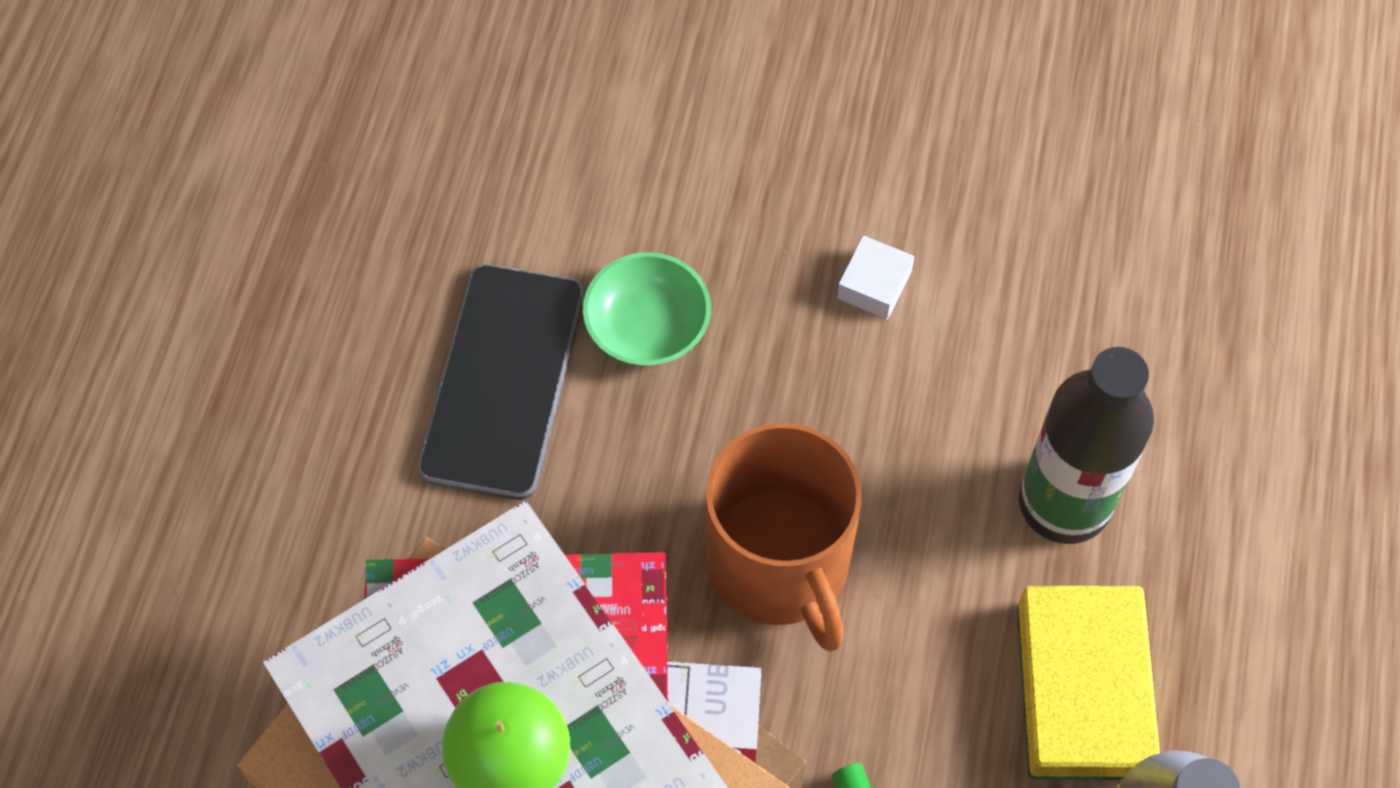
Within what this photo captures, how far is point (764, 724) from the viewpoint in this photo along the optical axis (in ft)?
3.80

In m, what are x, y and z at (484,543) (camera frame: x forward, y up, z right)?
(1.049, -0.078, -0.112)

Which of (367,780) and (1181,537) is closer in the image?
(367,780)

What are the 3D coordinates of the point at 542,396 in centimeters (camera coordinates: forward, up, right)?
(123.9, -0.2, -9.7)

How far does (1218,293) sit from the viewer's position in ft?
4.21

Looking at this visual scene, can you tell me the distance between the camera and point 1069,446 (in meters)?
1.10

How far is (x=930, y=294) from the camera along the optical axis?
1.28 metres

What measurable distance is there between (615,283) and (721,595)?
0.714 feet

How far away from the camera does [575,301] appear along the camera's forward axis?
1.27 meters

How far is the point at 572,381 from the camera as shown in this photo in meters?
1.25

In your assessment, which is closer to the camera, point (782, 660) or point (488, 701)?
point (488, 701)

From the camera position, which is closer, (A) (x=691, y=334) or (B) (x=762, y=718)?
(B) (x=762, y=718)

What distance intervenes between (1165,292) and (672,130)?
33.7cm

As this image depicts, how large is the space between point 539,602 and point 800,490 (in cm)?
22.9

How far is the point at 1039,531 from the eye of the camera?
1.21m

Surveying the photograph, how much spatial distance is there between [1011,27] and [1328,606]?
0.45 metres

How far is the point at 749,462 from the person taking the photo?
116.6cm
